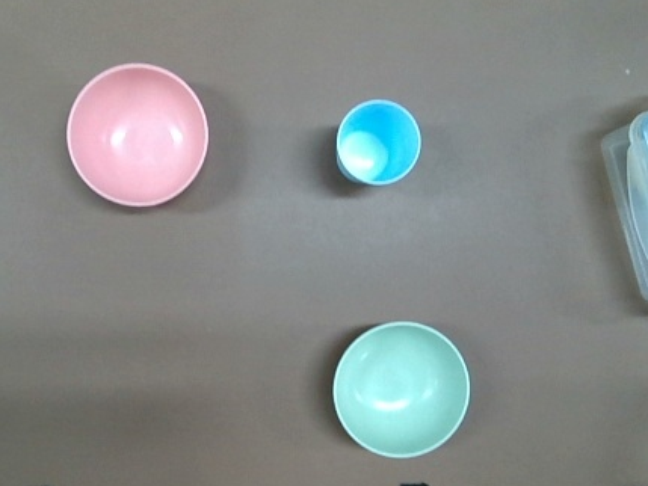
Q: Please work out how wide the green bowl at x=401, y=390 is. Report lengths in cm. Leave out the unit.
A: 13.4
